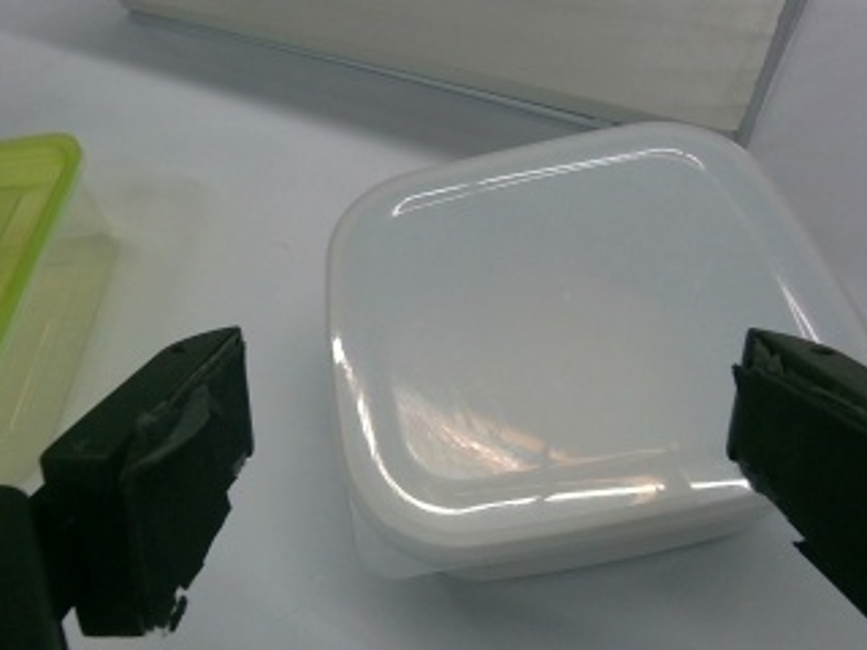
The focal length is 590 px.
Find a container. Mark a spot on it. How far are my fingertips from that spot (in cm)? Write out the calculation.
Where the fingertips would meet: pixel (484, 358), depth ≈ 11.2 cm
Container: pixel (556, 272), depth ≈ 15.7 cm
Ahead = object depth - fingertip depth = 15.7 - 11.2 = 4.5 cm
Right of the fingertips ≈ 2.3 cm
Down from the fingertips ≈ -2.0 cm
Total distance = sqrt(ahead^2 + right^2 + down^2) = sqrt(4.5^2 + 2.3^2 + (-2.0)^2) = 5.4 cm
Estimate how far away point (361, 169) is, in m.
0.29
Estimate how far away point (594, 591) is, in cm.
17.7
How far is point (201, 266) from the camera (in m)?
0.27
